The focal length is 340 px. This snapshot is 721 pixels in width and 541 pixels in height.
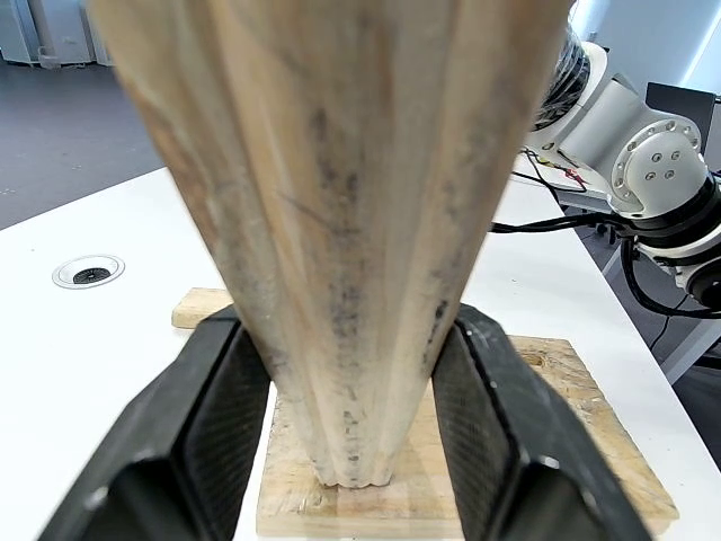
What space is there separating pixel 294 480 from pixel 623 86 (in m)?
0.280

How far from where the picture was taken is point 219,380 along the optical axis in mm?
61

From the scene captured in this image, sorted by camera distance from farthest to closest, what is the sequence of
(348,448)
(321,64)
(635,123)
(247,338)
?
(635,123)
(348,448)
(247,338)
(321,64)

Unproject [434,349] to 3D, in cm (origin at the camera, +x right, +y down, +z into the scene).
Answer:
(1.6, 1.3, 7.2)

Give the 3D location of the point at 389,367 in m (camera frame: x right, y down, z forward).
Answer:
(0.006, 0.017, 0.072)

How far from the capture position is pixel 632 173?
0.704 feet

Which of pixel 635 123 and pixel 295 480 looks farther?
pixel 635 123

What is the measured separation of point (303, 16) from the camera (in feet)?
0.136

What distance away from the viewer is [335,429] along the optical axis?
0.089 m

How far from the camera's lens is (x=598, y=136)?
215mm

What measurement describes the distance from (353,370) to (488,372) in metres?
0.026

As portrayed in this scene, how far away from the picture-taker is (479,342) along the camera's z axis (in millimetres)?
66

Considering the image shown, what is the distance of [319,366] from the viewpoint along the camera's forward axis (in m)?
0.072

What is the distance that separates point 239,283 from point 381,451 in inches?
2.71

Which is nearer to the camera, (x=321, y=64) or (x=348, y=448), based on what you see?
(x=321, y=64)

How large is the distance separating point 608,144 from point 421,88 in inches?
8.90

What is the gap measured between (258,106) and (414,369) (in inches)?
2.26

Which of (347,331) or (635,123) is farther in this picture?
(635,123)

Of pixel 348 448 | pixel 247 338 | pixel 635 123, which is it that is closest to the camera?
pixel 247 338

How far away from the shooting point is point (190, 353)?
65mm

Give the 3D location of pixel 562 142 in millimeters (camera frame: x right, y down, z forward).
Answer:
(133, -96, 225)

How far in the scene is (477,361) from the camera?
0.205 feet
